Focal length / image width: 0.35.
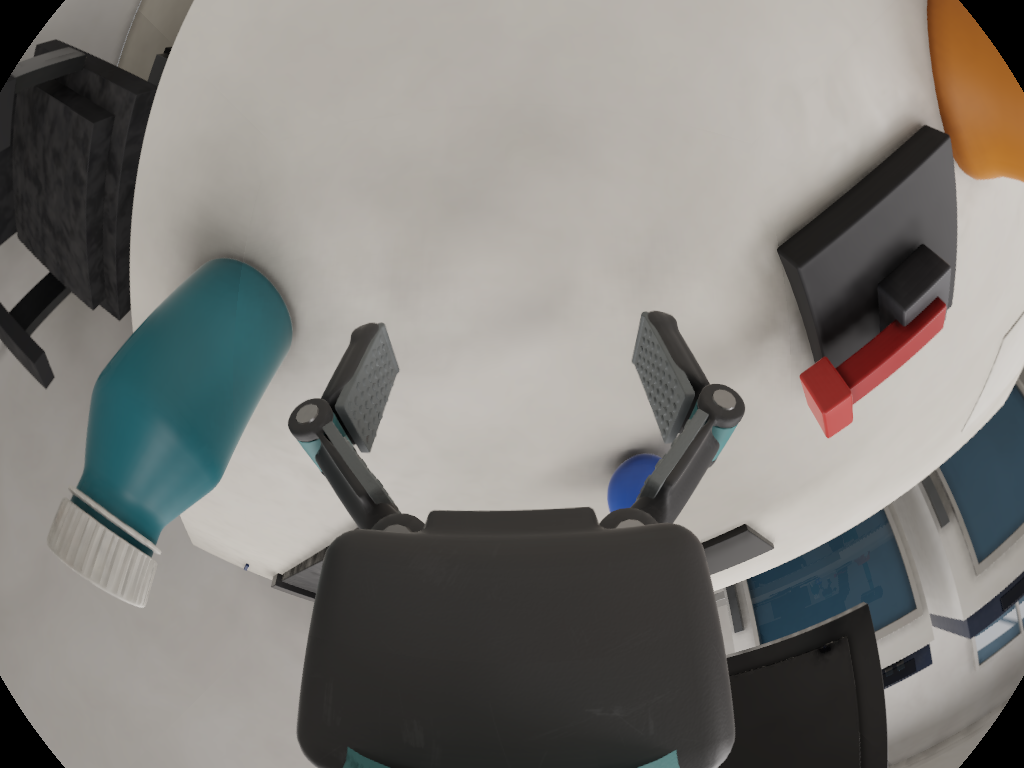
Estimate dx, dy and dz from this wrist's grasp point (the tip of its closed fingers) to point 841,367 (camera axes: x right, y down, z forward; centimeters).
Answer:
(17.1, 0.9, -0.7)

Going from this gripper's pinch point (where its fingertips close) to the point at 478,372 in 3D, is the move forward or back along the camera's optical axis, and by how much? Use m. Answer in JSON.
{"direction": "forward", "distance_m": 0.051}

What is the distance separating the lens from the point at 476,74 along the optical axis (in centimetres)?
8.7

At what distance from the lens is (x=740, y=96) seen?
0.08m

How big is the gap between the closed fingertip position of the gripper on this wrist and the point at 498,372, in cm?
5.3

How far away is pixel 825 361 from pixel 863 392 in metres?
0.03

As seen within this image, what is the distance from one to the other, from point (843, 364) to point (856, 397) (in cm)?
2.0

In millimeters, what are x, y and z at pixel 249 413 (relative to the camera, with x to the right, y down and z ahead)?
(-116, 13, 127)

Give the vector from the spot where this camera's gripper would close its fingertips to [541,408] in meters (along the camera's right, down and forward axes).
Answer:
(0.017, 0.032, 0.072)

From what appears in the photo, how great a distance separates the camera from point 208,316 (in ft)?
0.34

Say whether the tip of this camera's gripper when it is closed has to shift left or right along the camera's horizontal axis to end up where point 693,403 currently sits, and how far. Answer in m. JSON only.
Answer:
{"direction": "right", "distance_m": 0.056}

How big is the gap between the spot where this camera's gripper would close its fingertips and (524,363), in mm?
47

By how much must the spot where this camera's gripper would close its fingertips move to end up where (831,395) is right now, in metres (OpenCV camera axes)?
(0.155, 0.023, -0.012)

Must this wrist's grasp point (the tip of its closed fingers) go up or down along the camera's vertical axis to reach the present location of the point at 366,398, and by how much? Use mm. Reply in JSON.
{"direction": "down", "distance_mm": 22}

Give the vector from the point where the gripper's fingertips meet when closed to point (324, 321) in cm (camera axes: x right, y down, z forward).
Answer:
(-9.5, -1.4, 2.5)

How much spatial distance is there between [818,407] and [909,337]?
0.07 m

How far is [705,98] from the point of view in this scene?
0.285ft

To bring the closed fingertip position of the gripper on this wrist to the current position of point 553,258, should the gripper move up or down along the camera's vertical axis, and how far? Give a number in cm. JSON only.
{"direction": "up", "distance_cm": 3.5}

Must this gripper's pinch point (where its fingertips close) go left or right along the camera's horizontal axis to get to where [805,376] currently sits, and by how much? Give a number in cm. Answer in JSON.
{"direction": "right", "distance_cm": 15.1}

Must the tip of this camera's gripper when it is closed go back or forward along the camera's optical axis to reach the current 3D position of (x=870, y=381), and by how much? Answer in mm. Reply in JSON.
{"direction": "back", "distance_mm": 19}
